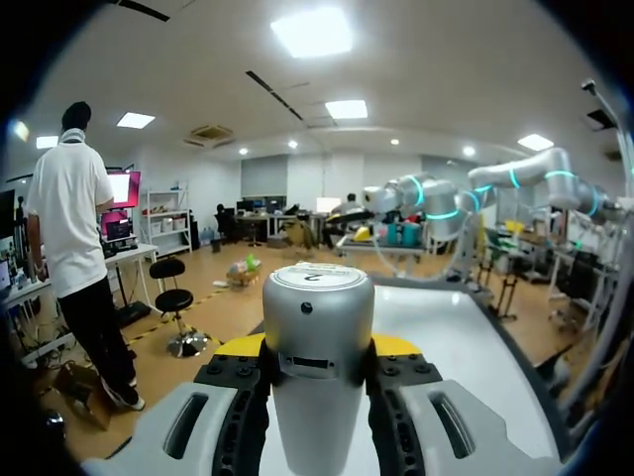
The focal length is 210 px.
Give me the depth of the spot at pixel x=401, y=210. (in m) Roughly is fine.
around 0.6 meters

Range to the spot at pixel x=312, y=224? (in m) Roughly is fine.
around 4.9 meters

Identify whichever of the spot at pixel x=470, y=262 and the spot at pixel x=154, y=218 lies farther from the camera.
the spot at pixel x=154, y=218

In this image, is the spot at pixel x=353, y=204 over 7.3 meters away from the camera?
no

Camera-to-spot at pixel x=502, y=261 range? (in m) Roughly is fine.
around 2.9 meters

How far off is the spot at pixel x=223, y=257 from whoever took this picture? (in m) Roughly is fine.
around 3.9 meters

